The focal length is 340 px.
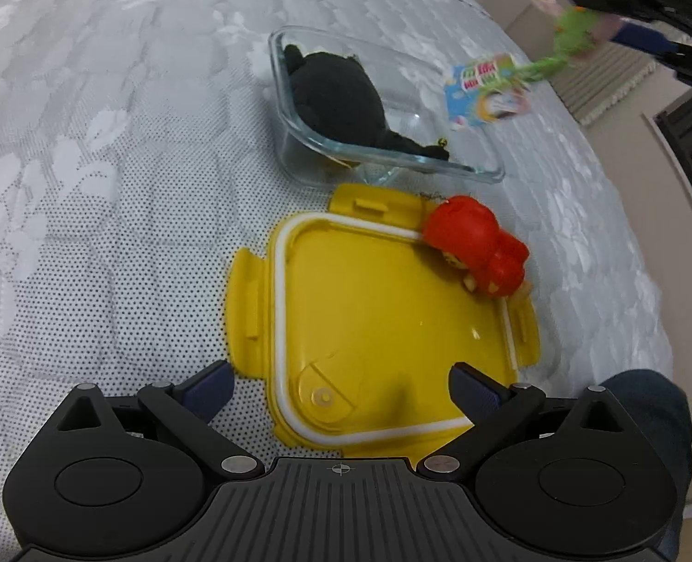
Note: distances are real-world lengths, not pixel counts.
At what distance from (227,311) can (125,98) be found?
174mm

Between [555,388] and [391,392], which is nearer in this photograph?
[391,392]

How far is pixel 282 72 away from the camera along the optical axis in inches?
7.26

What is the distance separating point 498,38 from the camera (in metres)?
0.718

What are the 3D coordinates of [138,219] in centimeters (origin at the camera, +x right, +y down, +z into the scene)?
(-11.3, -3.4, 16.2)

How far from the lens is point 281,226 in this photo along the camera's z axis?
19.7cm

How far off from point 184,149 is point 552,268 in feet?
1.203

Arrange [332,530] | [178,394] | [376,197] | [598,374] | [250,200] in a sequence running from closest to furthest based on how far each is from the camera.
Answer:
[332,530]
[178,394]
[250,200]
[376,197]
[598,374]

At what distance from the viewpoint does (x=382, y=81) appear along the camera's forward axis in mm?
320

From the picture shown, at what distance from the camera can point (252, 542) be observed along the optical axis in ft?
0.130

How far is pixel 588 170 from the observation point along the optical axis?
569 mm

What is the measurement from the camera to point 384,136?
8.05 inches

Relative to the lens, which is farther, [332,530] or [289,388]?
[289,388]

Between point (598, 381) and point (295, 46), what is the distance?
17.56 inches

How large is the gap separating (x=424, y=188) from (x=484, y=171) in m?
0.053

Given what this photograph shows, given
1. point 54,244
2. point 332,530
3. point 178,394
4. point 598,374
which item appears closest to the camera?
point 332,530

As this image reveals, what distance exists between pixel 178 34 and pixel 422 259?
0.955 ft

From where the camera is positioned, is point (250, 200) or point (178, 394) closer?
point (178, 394)

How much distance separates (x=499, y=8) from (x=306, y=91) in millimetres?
1497

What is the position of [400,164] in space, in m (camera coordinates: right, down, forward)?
(0.033, -0.071, 0.201)

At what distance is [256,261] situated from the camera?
0.593ft

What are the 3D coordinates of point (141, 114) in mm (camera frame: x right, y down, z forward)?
(-137, -112, 182)

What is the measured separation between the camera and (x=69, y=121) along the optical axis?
155mm
